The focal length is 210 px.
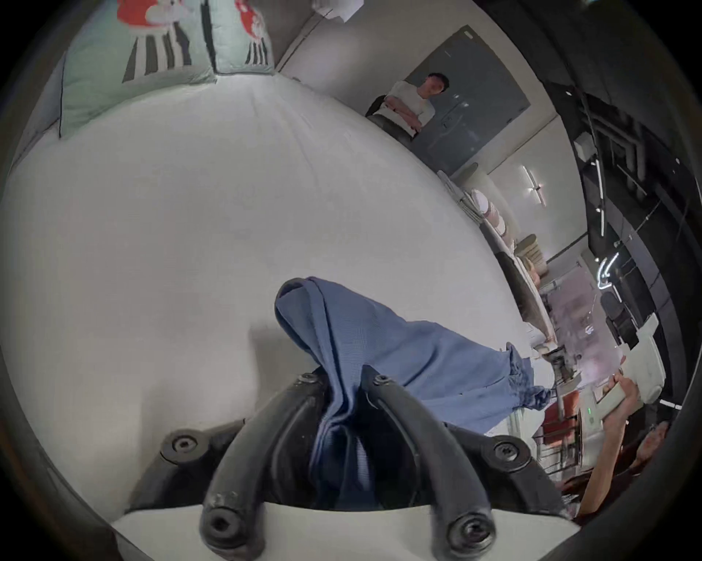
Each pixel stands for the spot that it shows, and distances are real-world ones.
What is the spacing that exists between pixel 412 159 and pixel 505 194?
3007 millimetres

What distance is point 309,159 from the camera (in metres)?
0.297

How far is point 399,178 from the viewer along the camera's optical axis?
21.06 inches

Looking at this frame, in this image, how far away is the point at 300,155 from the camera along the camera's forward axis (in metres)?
0.288

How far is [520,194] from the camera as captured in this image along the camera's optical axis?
2638 mm

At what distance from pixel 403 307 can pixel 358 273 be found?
70 mm

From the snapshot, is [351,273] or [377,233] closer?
[351,273]

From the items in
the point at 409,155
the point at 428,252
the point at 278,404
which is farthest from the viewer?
the point at 409,155

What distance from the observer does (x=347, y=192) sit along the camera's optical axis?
1.001 ft

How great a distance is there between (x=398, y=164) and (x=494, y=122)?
2.786 m

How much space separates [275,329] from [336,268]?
3.62 inches

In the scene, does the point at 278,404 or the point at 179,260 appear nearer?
the point at 278,404

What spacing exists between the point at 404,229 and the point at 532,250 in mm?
5052

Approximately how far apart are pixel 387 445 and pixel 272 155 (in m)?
0.327

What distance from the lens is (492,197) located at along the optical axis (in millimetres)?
2584

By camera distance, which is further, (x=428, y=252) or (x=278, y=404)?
(x=428, y=252)

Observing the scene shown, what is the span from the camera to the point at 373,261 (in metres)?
0.251

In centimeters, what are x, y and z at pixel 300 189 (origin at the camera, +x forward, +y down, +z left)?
(24.1, -11.5, 6.4)

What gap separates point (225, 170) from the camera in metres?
0.183

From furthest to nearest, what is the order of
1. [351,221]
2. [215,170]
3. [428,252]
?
1. [428,252]
2. [351,221]
3. [215,170]

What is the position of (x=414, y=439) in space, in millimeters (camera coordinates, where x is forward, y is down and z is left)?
(53, 52, -21)

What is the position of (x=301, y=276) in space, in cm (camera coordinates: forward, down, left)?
(17.8, -0.3, 4.4)

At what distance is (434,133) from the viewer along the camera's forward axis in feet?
7.072
